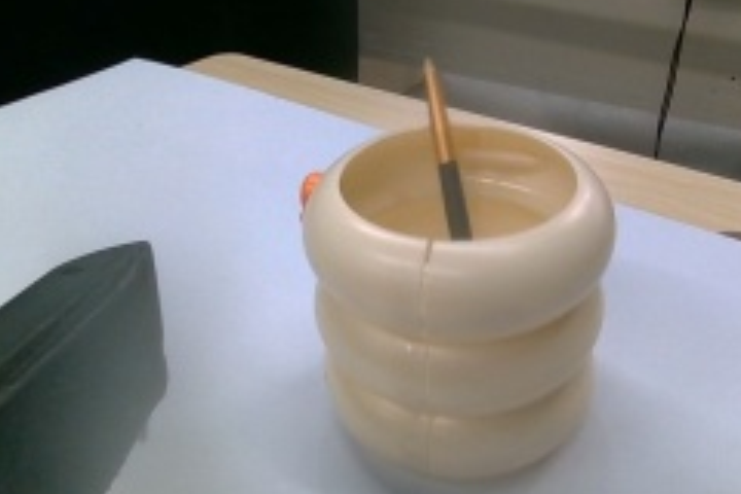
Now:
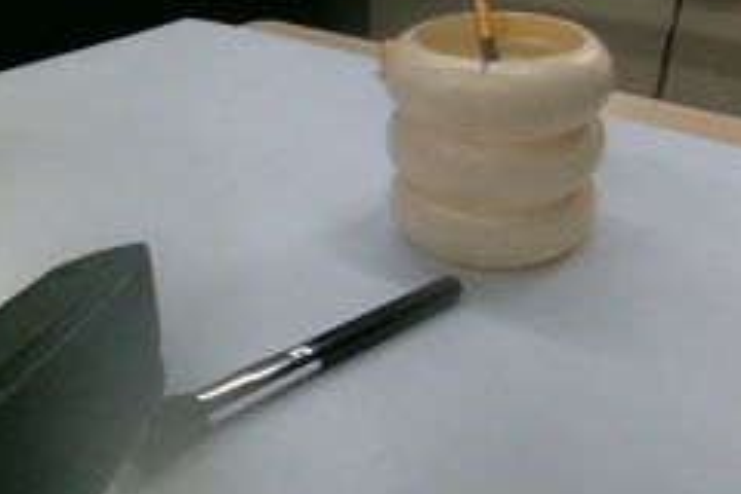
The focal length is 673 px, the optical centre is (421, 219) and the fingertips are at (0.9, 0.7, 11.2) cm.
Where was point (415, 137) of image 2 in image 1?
[346, 321]
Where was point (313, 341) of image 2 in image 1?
out of view
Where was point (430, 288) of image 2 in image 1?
out of view
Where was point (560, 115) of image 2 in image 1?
[538, 307]
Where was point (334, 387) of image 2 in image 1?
out of view
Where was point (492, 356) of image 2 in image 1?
out of view
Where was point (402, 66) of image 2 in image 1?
[326, 229]
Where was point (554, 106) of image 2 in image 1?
[529, 296]
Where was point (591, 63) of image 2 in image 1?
[584, 214]
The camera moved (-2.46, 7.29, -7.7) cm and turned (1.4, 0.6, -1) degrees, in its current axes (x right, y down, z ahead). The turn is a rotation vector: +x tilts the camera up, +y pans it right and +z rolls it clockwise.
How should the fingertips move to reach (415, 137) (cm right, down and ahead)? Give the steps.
Match in image 1: (346, 321)
Lens distortion: small
Corrected for the turn = (346, 321) rotated by (-1.4, -0.6, 1) degrees = (337, 337)
Parallax in y = 337 - 137 = 200 px
Pixels from centre = 337 - 219 = 118 px
Depth = (focal length · move down - pixels from centre · move ahead) / parallax = (673 · 7.29 - 118 · (-7.7)) / 200 = (4906.17 - (-908.6)) / 200 = 5814.77 / 200 = 29.1 cm
Right of the camera = (x - centre x) · depth / focal length = (415 - 421) · 29.1 / 673 = -0.3 cm
Down from the camera = (y - centre y) · depth / focal length = (137 - 219) · 29.1 / 673 = -3.5 cm
From the fingertips = (right, down, depth) - fingertips = (-0.3, -3.5, 29.1) - (0.9, 0.7, 11.2) = (-1.2, -4.2, 17.9) cm
Would the fingertips close on that exact spot? no
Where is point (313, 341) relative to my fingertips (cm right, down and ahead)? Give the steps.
Match in image 1: out of view, so can't triangulate
Depth by eye ≈ 25.9 cm
Right of the camera = (x - centre x) · depth / focal length = (313 - 421) · 25.9 / 673 = -4.2 cm
Down from the camera = (y - centre y) · depth / focal length = (341 - 219) · 25.9 / 673 = 4.7 cm
From the fingertips = (right, down, depth) - fingertips = (-4.2, 4.7, 25.9) - (0.9, 0.7, 11.2) = (-5.1, 4.0, 14.7) cm
Would the fingertips close on that exact spot? no
